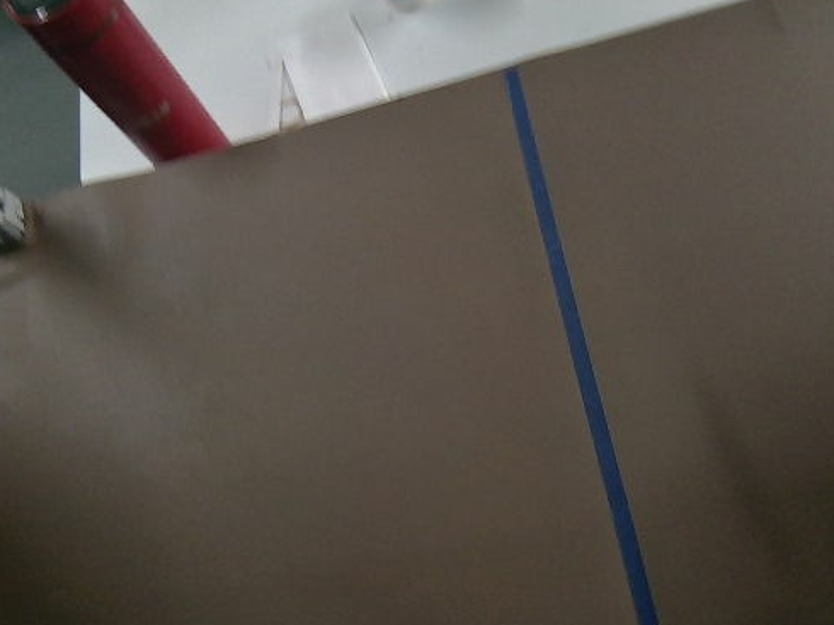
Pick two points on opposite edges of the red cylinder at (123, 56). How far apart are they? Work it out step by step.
Real size ≈ 6.3 cm
Endpoints: (87, 92), (147, 34)
Size in the image = √((147 - 87)² + (92 - 34)²) = 83 px
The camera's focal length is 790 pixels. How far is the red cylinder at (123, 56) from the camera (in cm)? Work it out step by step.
Depth = focal length · real size / size in the image = 790 · 6.3 / 83 = 60.0 cm
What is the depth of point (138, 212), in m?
0.56
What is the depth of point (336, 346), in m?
0.49
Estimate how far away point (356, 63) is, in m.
0.70
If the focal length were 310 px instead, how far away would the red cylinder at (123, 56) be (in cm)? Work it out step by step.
Depth = focal length · real size / size in the image = 310 · 6.3 / 83 = 23.5 cm
